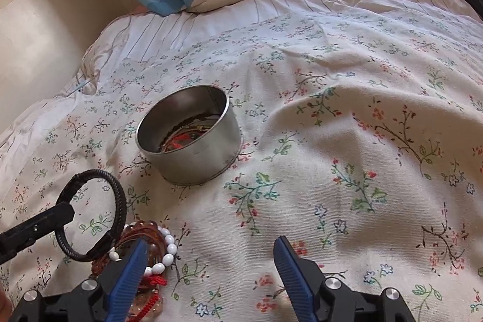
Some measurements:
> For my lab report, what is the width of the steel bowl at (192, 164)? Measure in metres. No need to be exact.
About 0.09 metres
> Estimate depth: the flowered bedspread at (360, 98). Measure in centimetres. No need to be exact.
About 14 centimetres
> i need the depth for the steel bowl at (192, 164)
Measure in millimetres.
About 188 millimetres
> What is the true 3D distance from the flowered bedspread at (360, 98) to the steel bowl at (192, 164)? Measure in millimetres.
About 157 millimetres
